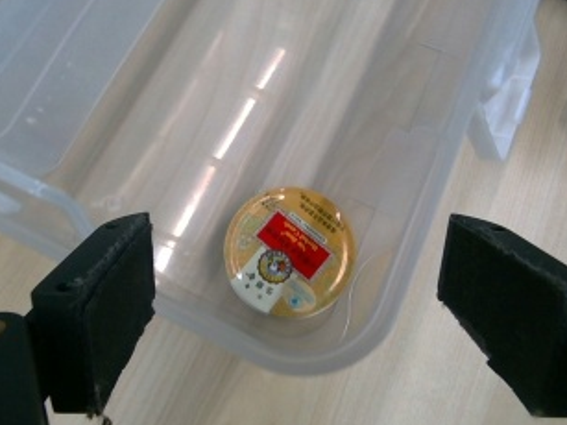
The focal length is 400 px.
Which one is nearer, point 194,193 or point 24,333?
point 24,333

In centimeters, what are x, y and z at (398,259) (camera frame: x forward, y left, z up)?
(24.0, -6.7, -2.8)

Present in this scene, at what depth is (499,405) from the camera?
0.219 metres

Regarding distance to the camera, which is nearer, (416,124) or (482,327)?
(482,327)

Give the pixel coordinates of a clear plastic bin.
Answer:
(17, 102)

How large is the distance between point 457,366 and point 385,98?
0.168 meters

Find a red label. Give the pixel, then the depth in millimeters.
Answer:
(290, 250), 213 millimeters

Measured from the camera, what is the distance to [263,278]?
209 mm

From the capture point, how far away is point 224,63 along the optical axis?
27.3 centimetres

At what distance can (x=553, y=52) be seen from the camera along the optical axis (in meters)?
0.280

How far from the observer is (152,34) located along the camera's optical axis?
0.914 feet

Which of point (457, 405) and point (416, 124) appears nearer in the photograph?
point (457, 405)

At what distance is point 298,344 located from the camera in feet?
0.740

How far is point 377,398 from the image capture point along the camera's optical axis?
0.219m

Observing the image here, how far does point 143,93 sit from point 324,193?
139 millimetres

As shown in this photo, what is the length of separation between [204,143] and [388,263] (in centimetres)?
13.7

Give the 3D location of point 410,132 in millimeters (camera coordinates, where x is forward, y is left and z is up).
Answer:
(262, -82, 52)

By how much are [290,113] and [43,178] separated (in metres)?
0.165

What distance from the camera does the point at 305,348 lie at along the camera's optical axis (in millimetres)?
225
